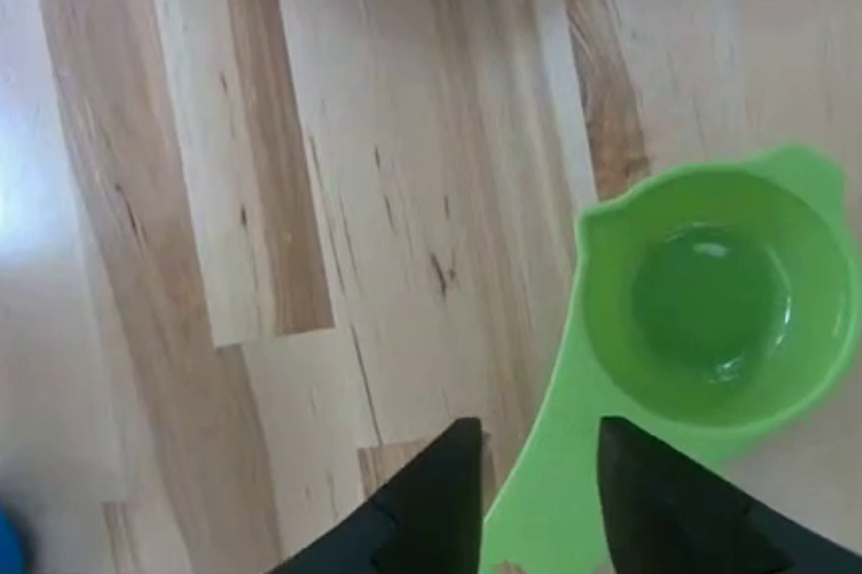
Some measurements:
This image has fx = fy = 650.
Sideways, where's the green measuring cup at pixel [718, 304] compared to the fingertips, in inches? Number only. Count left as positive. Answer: -2.2
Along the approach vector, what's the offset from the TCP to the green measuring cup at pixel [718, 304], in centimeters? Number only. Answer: 8.1
